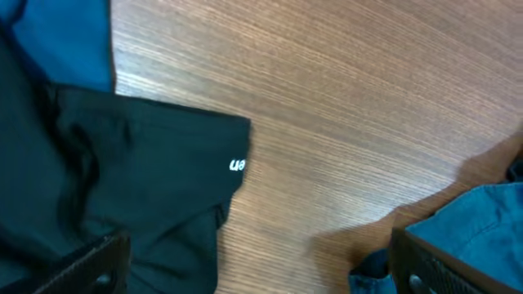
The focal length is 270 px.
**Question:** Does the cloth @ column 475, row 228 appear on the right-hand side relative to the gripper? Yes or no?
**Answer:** yes

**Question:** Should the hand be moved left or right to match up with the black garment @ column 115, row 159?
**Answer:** left

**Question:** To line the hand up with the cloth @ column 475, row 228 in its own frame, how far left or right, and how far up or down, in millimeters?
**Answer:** 196 right, 100 down

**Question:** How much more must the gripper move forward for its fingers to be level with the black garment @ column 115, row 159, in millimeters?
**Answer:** 79

